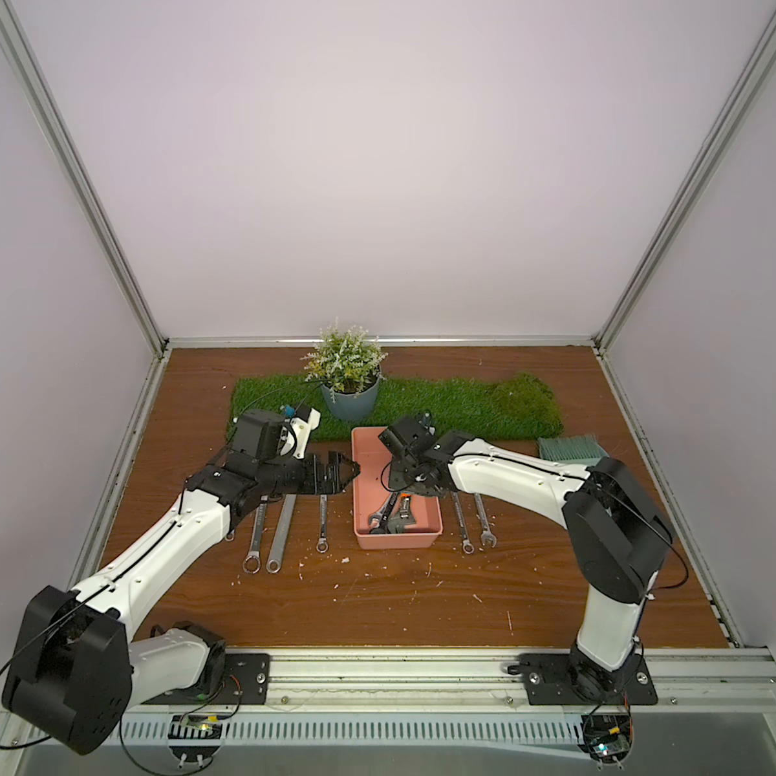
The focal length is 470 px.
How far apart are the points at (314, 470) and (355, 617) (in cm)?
29.6
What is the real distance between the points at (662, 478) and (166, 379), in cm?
117.7
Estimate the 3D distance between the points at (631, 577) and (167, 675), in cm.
53.9
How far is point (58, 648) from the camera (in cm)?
45.2
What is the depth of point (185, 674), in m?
0.61
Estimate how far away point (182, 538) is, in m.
0.52
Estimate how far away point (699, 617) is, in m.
0.81
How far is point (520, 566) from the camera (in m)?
0.86
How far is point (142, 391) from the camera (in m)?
1.21
